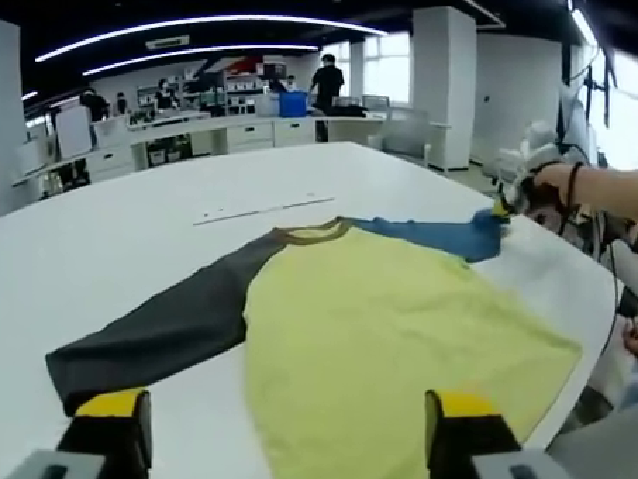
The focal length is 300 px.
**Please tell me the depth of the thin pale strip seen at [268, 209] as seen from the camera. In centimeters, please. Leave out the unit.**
58.0

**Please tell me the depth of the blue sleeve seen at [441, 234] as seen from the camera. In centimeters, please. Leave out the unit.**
50.8

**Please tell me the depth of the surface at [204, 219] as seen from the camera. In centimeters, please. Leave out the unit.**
53.8

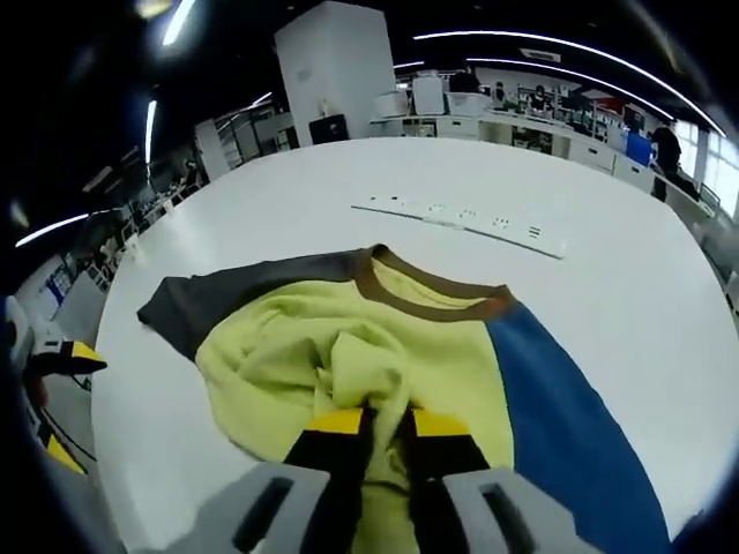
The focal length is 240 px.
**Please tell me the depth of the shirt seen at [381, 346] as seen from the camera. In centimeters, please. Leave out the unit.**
13.0

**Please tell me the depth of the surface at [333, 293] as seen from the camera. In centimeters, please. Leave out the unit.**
20.2

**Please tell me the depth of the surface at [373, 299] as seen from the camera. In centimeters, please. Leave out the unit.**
19.5

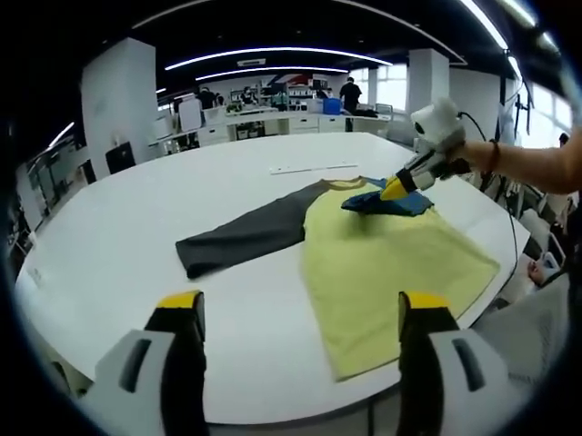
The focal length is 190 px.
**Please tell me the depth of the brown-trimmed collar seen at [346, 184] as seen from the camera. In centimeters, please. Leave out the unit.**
49.7

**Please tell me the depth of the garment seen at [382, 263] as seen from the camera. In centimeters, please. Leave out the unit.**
27.5

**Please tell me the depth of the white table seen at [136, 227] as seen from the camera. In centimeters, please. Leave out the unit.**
36.3

